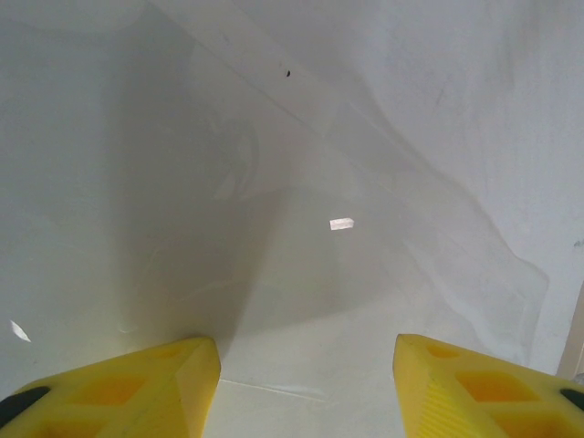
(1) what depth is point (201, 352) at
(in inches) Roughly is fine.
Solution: 3 inches
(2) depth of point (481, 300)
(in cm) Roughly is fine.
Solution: 13 centimetres
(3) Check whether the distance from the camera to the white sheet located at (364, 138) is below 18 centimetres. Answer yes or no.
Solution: Yes
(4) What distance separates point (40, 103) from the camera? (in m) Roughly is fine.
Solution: 0.06 metres
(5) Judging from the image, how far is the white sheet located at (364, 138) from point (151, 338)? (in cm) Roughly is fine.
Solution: 7 centimetres
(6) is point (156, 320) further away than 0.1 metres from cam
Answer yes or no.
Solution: No
